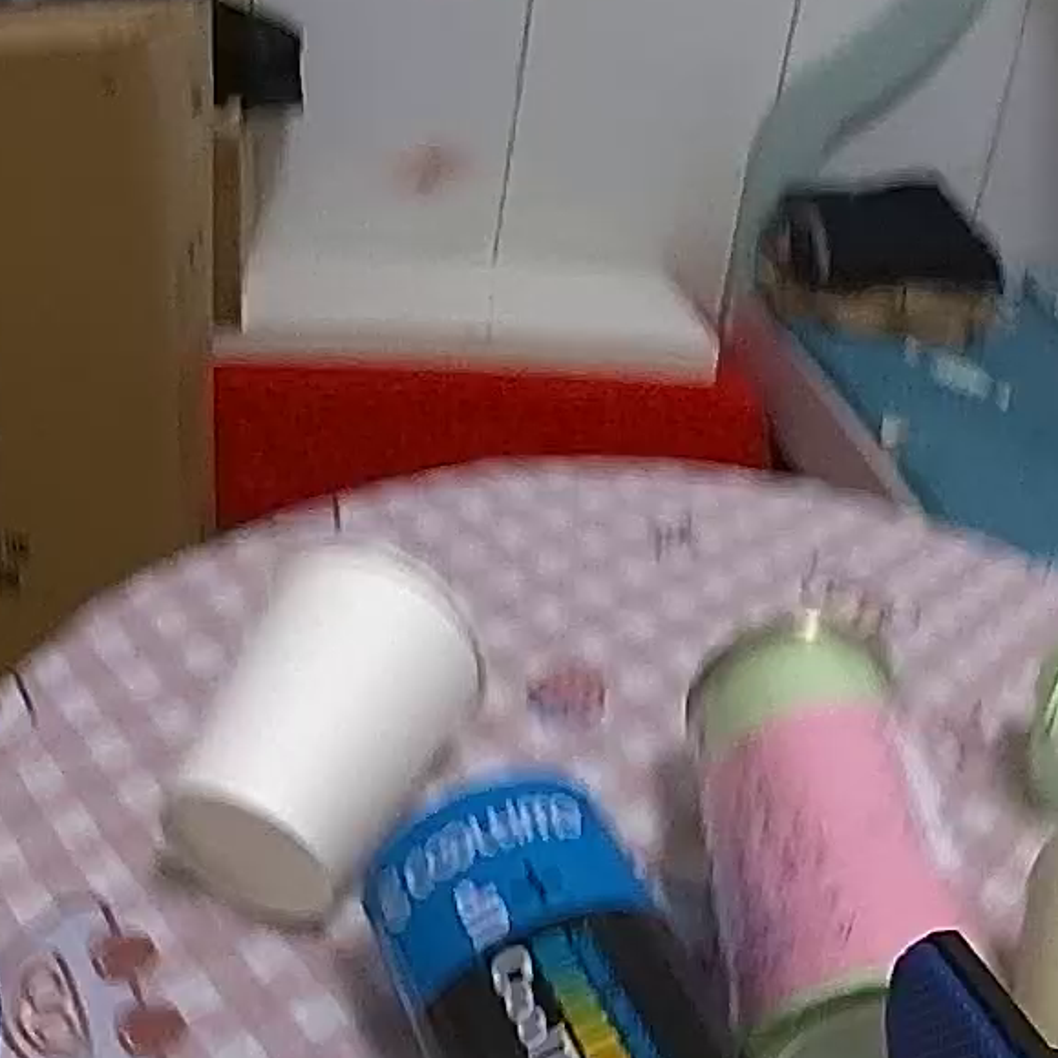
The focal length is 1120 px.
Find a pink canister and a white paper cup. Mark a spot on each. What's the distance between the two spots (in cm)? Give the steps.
Pink canister: pixel (830, 885), depth ~ 24.3 cm
White paper cup: pixel (353, 678), depth ~ 29.6 cm
Difference in the image plane ~ 12.2 cm
Depth difference = 29.6 - 24.3 = 5.3 cm
Total distance = sqrt(difference in the image plane**2 + depth difference**2) = sqrt(12.2**2 + 5.3**2) = 13.3 cm
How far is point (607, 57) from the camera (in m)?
1.481
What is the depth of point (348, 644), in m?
0.301
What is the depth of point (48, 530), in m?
1.064
